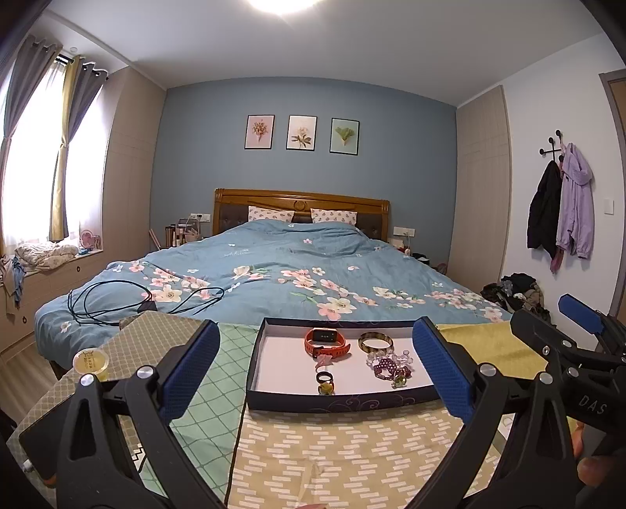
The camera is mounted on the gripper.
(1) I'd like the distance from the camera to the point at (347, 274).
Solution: The point at (347, 274) appears at a camera distance of 115 cm.
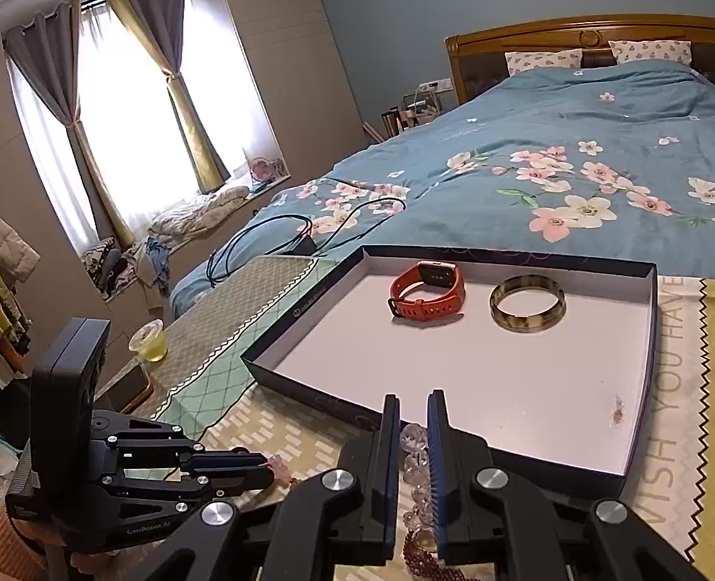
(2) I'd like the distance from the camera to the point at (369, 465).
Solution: The point at (369, 465) appears at a camera distance of 9 cm.
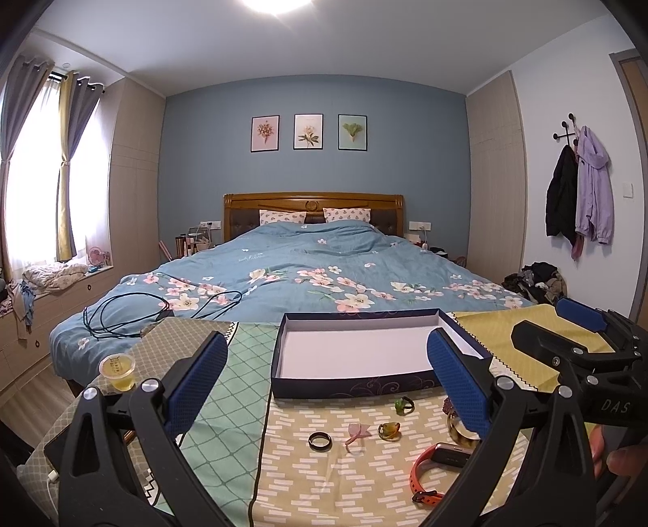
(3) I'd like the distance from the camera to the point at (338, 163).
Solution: The point at (338, 163) appears at a camera distance of 237 cm.
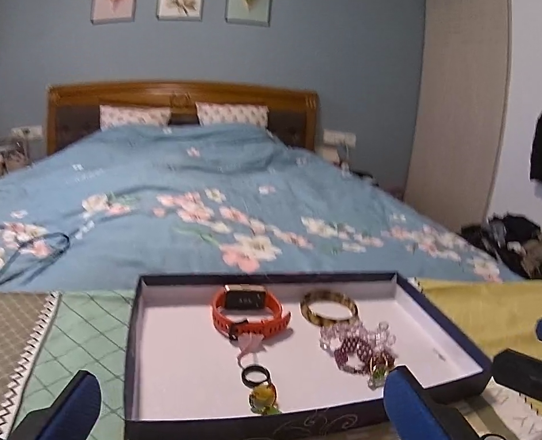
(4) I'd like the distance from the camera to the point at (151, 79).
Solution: The point at (151, 79) appears at a camera distance of 213 cm.
